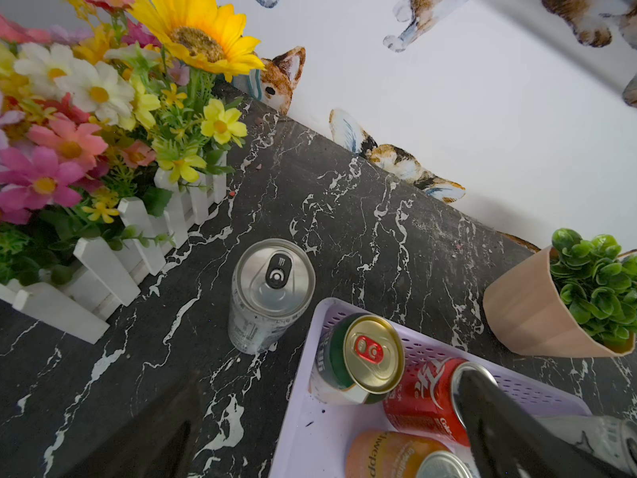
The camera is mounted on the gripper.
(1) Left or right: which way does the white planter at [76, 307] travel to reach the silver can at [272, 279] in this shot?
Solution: right
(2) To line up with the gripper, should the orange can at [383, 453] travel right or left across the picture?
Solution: left
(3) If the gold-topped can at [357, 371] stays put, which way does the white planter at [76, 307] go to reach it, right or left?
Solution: right
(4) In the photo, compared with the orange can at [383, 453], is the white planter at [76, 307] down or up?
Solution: up
